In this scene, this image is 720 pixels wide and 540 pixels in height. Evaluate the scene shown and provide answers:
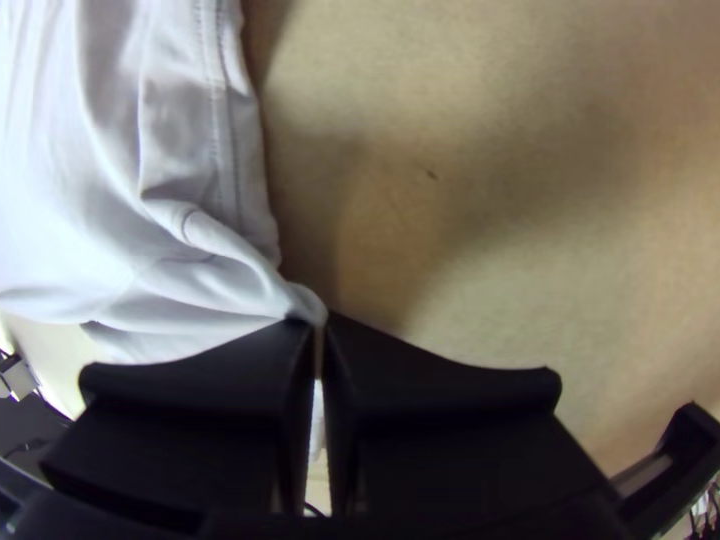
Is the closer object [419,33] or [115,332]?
[419,33]

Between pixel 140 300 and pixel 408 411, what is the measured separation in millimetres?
146

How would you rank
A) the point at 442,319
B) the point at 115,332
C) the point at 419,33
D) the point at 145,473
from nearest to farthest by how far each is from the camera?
1. the point at 145,473
2. the point at 419,33
3. the point at 442,319
4. the point at 115,332

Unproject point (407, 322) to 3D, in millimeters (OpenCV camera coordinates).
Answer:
(19, 21, 134)

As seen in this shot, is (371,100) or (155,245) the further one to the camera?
(155,245)

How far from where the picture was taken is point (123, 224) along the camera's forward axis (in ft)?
0.40

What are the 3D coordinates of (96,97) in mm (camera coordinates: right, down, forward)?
(-109, -69, 98)

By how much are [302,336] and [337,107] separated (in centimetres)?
7.2

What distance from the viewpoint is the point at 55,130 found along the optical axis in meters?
0.11

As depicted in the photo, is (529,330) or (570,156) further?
(529,330)

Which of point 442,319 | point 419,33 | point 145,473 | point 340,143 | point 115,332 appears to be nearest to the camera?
point 145,473

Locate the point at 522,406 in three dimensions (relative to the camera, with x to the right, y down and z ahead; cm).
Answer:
(2.4, 2.0, 4.3)

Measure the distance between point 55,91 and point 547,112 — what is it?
21.6cm

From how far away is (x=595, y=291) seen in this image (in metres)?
0.11

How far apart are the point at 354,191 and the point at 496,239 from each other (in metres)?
0.05

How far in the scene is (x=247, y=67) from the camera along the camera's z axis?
99 millimetres

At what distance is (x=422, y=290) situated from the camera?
126 mm

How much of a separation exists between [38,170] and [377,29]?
0.612 ft

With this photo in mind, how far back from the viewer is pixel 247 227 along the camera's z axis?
0.370 feet

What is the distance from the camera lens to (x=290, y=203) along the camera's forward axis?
121 millimetres

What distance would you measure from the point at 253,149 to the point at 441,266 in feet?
0.25

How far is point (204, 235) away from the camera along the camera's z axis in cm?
10.8

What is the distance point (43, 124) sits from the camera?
0.11 metres
